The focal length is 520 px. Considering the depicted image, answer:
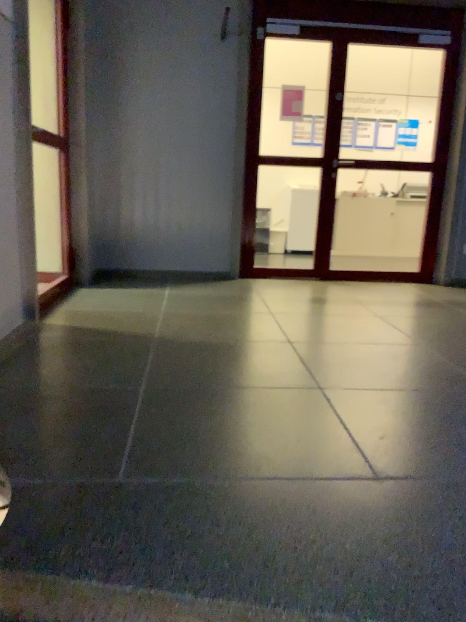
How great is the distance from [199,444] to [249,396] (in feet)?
1.47

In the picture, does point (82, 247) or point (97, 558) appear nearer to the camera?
point (97, 558)

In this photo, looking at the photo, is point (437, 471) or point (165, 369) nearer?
point (437, 471)

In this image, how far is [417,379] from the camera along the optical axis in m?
2.27

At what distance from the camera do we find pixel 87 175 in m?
4.34

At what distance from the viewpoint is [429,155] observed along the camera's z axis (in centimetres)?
482

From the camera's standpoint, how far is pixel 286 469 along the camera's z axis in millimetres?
1495

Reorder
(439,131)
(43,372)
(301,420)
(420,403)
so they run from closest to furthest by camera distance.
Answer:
(301,420) → (420,403) → (43,372) → (439,131)

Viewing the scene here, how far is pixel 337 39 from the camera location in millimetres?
4445

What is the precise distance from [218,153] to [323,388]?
2.93 m

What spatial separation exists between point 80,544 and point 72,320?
80.1 inches

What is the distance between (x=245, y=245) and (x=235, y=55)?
1.58 meters

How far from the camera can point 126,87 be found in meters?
4.34

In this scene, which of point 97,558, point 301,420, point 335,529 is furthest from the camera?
point 301,420

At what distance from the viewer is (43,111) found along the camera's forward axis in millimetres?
3930

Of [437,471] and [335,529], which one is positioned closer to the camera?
[335,529]

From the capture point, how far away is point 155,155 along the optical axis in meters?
4.48

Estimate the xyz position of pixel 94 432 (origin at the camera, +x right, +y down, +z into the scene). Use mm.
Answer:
(-438, 409, 1658)

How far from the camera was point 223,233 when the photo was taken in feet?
15.2

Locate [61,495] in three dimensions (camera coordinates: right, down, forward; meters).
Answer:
(-0.43, 0.48, 1.31)

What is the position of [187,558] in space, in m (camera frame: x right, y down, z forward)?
(-0.10, 0.54, 1.11)

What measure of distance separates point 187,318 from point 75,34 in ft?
7.40

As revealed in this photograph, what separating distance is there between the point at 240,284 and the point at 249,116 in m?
1.42
